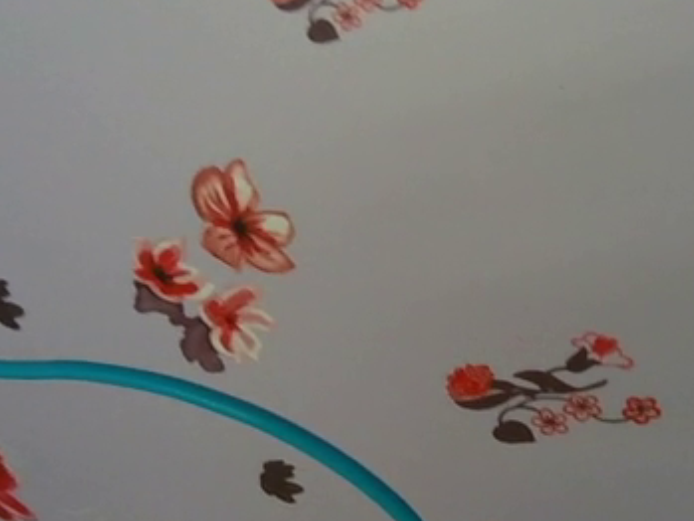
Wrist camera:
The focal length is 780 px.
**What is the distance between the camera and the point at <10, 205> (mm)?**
about 474 mm

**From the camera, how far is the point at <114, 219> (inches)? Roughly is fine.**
about 18 in

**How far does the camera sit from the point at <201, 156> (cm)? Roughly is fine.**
about 42 cm

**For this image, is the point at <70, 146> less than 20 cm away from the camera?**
no

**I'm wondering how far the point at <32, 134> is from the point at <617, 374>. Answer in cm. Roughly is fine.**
about 34 cm

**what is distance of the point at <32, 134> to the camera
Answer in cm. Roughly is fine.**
about 44 cm

